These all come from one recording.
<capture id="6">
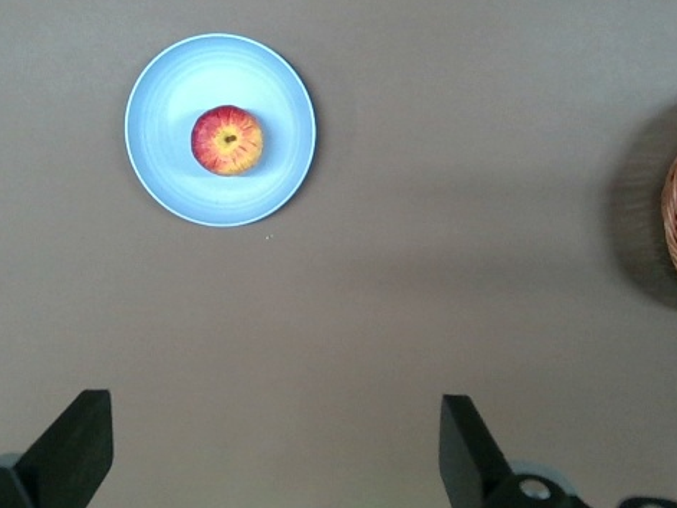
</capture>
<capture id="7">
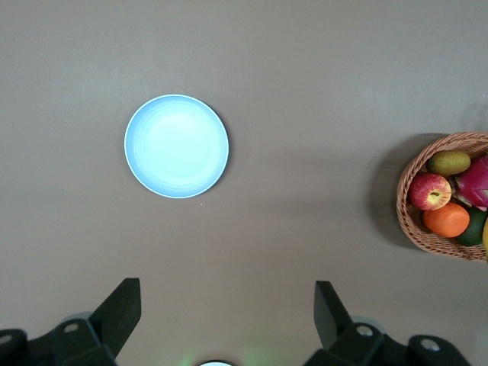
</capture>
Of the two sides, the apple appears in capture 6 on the left.
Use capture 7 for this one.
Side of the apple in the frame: right.
